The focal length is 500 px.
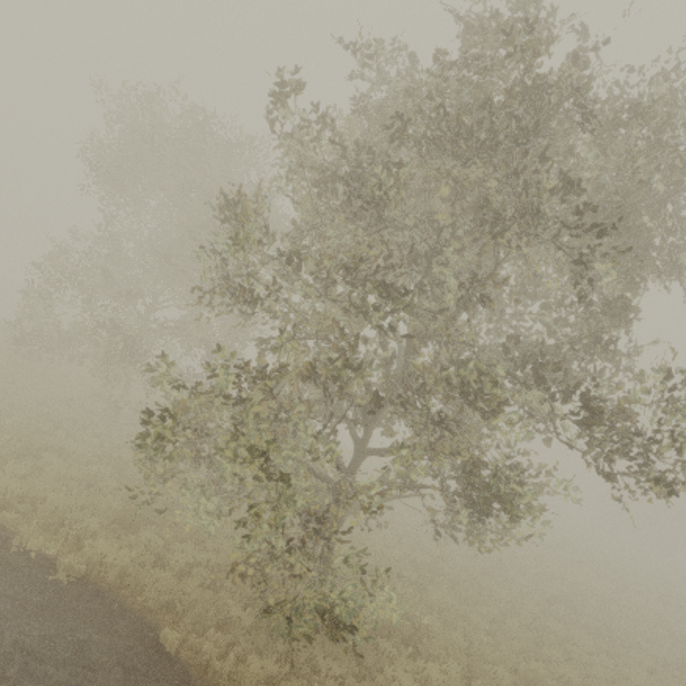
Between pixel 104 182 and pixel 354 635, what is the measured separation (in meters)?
17.7

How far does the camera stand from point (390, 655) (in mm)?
9129

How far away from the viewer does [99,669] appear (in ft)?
20.2

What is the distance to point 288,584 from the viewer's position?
702cm

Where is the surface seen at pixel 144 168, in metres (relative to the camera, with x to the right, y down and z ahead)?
(-7.27, -6.25, 18.59)

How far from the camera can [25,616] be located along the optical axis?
656 centimetres

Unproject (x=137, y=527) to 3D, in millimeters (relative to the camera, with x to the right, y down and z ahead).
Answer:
(-4499, 4043, 10311)

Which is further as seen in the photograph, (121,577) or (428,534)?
(428,534)

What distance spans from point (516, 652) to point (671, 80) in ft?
40.9

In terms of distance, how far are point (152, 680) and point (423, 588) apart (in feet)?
31.8

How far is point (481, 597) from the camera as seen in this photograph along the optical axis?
14.6 m

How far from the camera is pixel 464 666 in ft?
32.2

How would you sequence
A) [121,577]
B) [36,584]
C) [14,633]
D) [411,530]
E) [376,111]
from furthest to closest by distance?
[411,530] → [376,111] → [121,577] → [36,584] → [14,633]

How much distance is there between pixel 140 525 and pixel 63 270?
12.2 meters

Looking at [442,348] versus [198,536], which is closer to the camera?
[442,348]

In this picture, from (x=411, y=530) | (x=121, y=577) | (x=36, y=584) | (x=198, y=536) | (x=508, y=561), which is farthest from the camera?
(x=508, y=561)

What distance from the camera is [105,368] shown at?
17.0 metres

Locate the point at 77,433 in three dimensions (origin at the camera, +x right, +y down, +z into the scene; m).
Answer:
(-7.54, 2.59, 13.57)

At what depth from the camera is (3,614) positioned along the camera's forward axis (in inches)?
253

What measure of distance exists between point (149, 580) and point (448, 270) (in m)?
7.27

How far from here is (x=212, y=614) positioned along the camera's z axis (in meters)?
7.79

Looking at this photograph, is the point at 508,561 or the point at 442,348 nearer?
the point at 442,348

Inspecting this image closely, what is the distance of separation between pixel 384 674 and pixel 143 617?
4.35m
